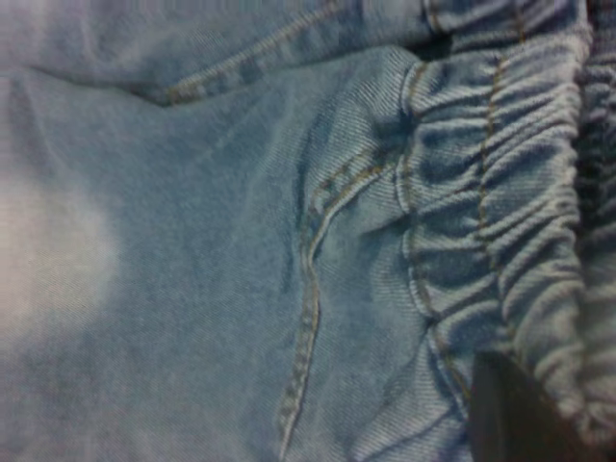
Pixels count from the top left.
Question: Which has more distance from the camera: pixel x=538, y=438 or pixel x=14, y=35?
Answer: pixel x=14, y=35

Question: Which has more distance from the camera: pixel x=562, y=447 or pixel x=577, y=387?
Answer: pixel x=577, y=387

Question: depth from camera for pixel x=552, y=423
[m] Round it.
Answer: 0.10

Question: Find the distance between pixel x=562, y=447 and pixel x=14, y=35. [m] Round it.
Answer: 0.31

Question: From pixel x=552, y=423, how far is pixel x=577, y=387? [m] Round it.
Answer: 0.02

